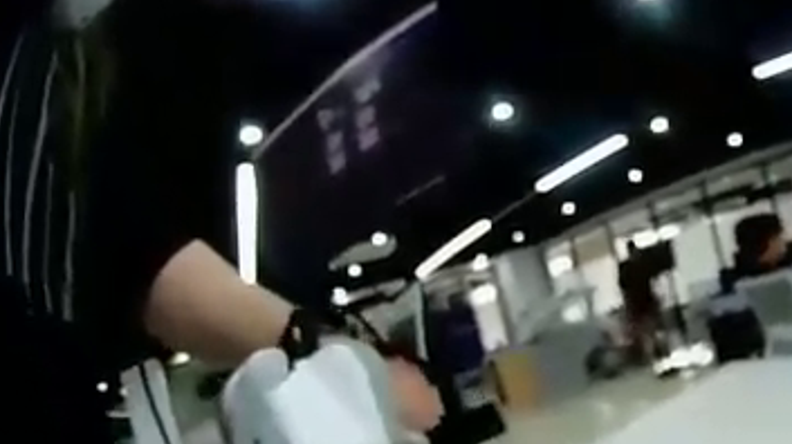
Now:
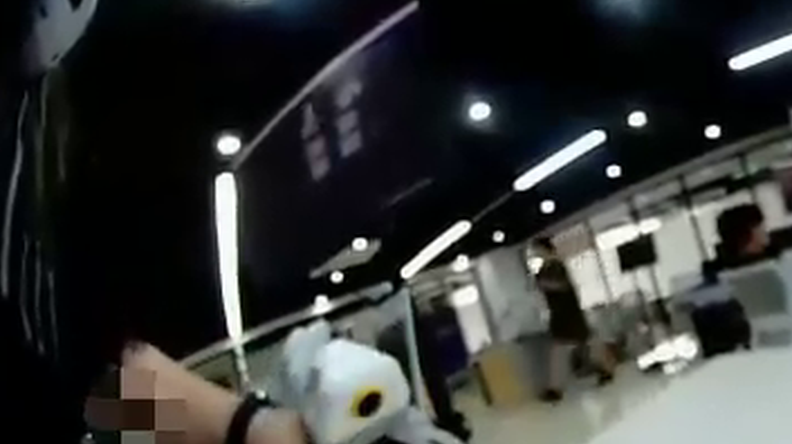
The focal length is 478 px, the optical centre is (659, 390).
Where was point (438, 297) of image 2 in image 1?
[456, 294]
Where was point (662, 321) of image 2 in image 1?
[679, 328]
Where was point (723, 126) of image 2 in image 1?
[745, 135]
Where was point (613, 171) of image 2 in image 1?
[635, 176]
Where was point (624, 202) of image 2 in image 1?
[645, 208]
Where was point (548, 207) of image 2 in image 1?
[569, 209]
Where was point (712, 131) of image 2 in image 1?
[734, 139]
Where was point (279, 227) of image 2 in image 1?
[296, 218]
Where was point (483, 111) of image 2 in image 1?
[506, 111]
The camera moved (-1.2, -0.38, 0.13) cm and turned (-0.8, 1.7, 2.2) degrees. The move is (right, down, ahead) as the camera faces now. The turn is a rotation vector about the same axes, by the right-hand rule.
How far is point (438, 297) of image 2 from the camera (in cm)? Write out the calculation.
Same point in image 1: (456, 294)
Lens distortion: too large to triangulate
Depth ≈ 503.1 cm
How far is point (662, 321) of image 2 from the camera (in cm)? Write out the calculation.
Same point in image 1: (679, 328)
Lens distortion: small
Corrected for the turn = (679, 328) rotated by (0.8, -1.7, -2.2) degrees = (662, 321)
Parallax in x = 662 - 662 = 0 px, too small to triangulate
Depth ≈ 532.8 cm
